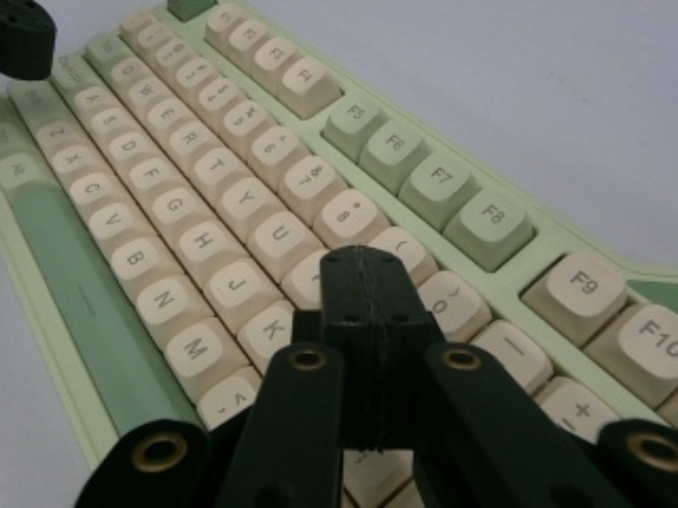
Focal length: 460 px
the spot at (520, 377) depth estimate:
10.5 cm.
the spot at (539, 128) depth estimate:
19.5 cm.
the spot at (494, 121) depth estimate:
19.9 cm.
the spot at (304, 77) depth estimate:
16.5 cm.
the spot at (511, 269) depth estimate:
12.6 cm.
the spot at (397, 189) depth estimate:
14.2 cm.
